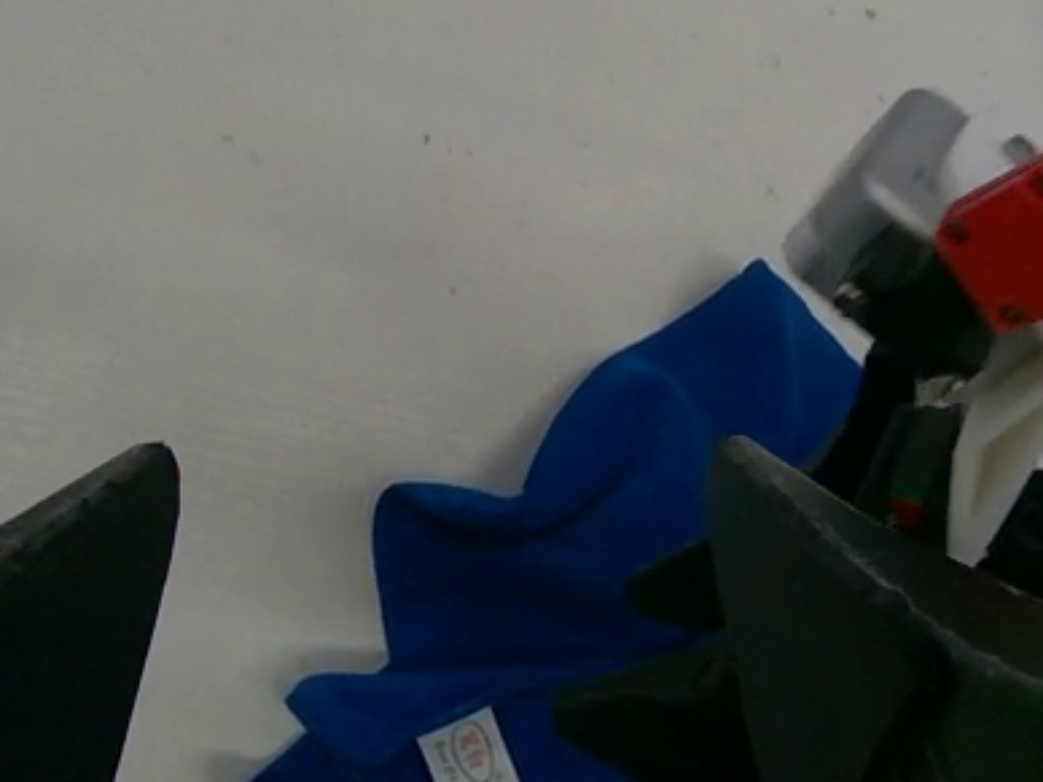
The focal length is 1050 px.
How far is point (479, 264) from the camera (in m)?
0.409
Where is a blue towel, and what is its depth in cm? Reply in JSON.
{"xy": [565, 568], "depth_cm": 36.8}
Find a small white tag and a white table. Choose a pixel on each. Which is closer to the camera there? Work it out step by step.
Small white tag: at (471, 761), depth ≈ 33.2 cm
White table: at (162, 36), depth ≈ 39.3 cm
Compare the depths: 33.2 < 39.3
Closer to the camera: small white tag
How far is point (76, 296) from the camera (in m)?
0.356
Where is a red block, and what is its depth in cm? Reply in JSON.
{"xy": [1030, 240], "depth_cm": 13.0}
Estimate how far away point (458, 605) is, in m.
0.362
